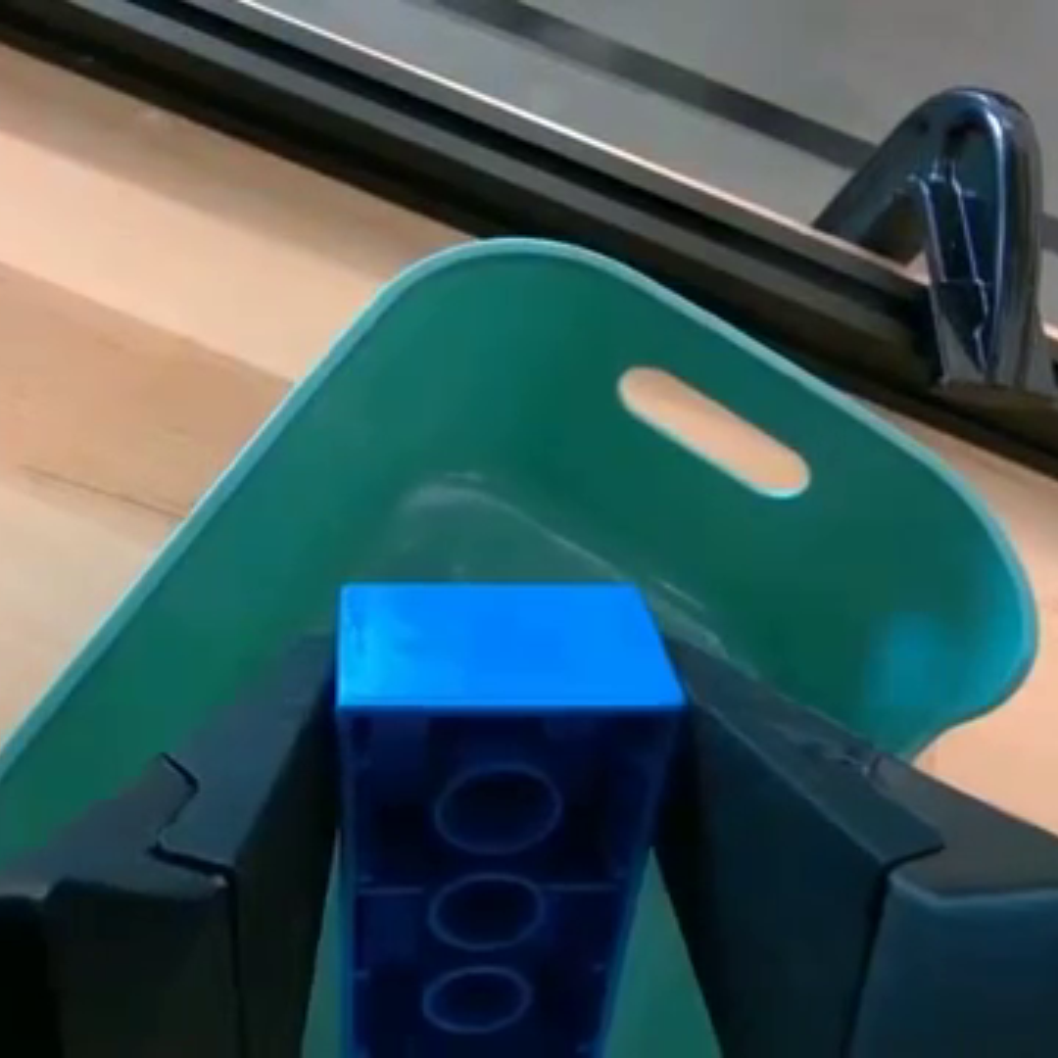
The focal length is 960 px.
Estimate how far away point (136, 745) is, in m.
0.136
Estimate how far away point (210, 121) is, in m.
0.220
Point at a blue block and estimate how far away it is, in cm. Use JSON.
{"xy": [512, 695], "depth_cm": 8.7}
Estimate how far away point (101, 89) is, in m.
0.220
